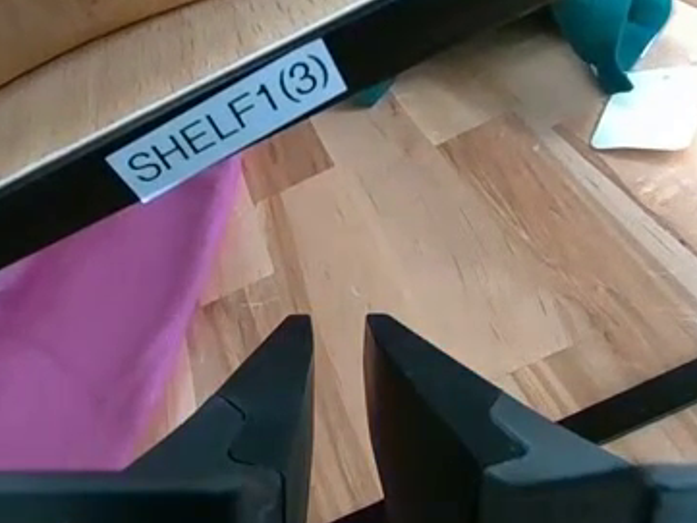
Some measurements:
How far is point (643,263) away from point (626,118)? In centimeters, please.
7.3 cm
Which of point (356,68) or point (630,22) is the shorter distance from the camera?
Point (356,68)
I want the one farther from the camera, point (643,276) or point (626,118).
Point (626,118)
